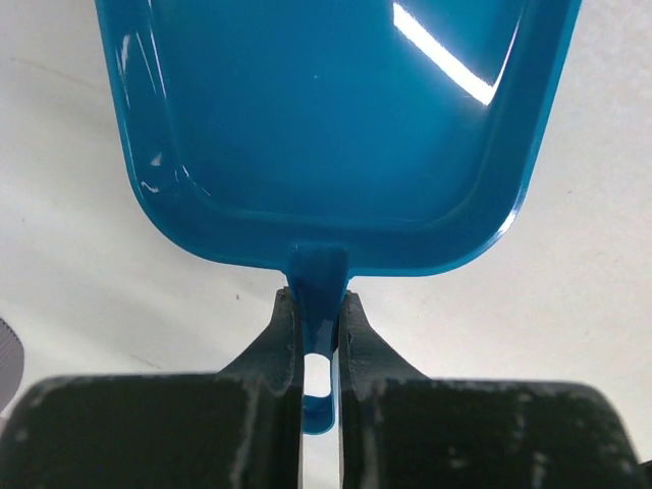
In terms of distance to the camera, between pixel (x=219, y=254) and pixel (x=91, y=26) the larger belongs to pixel (x=91, y=26).
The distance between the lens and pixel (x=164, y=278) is two hundred thirty-four millimetres.
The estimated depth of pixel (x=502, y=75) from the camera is one hundred twenty-one millimetres.
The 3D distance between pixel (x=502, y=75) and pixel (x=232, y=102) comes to eighty-five millimetres.
